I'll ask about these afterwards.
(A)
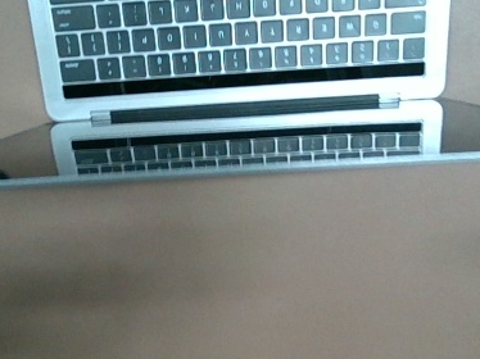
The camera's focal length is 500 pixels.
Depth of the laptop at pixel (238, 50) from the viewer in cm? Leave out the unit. 37.1
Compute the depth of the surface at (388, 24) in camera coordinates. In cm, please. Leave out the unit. 37.0
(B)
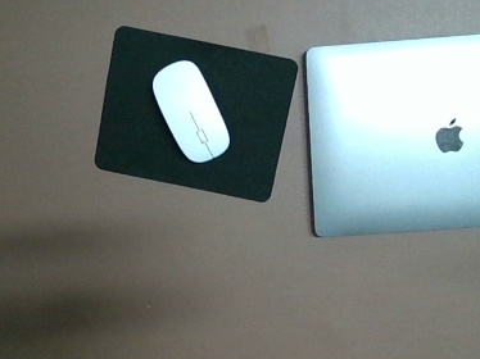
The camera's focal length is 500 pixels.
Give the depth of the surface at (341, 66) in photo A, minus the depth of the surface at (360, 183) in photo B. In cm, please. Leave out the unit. -18.4
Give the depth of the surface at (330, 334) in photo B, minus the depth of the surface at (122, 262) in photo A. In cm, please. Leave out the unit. 16.9
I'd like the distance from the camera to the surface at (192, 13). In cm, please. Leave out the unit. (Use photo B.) 55.1
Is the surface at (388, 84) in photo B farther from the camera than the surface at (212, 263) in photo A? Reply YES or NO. YES
